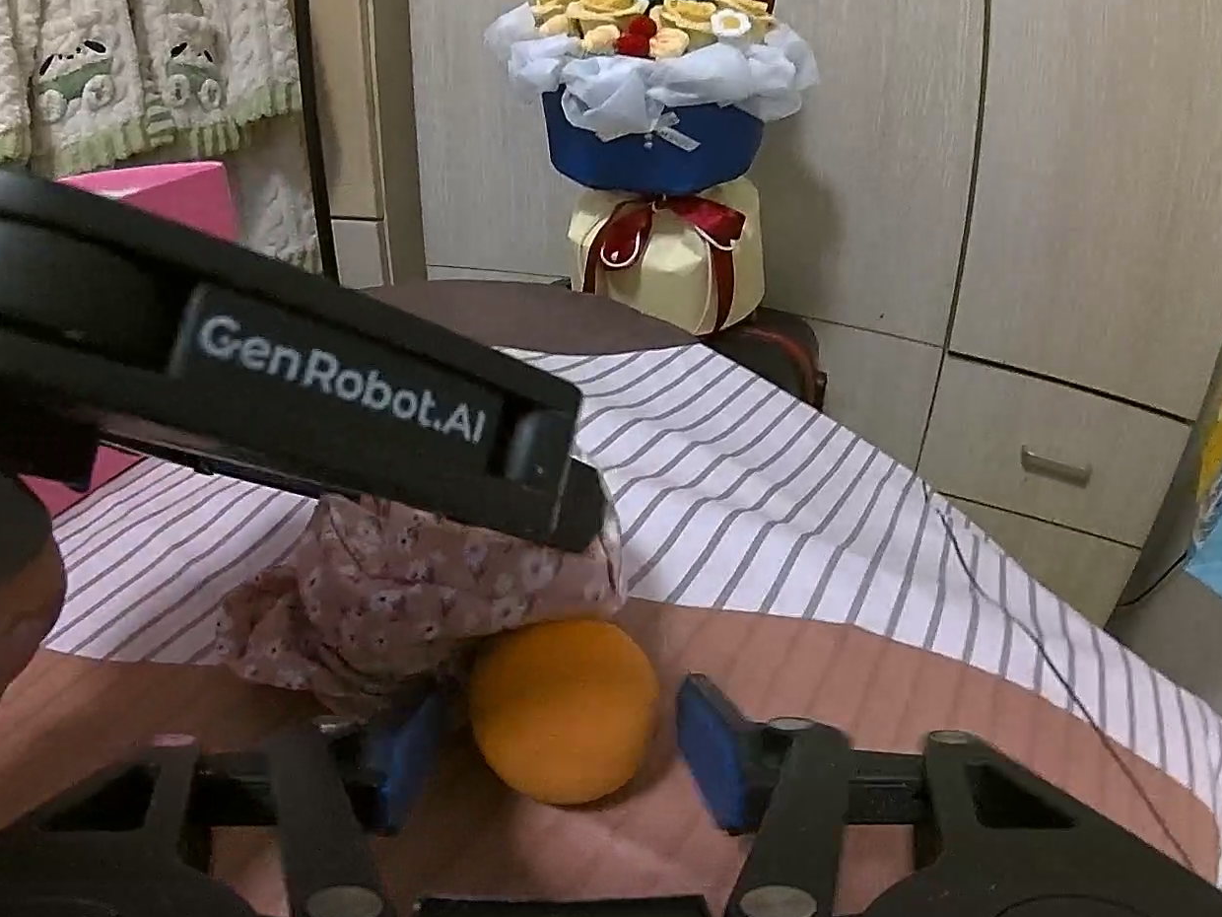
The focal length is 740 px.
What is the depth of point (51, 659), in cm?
18.7
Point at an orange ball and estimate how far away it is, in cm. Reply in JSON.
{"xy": [565, 710], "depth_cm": 14.0}
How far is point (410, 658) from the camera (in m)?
0.153
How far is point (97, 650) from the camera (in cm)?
19.1
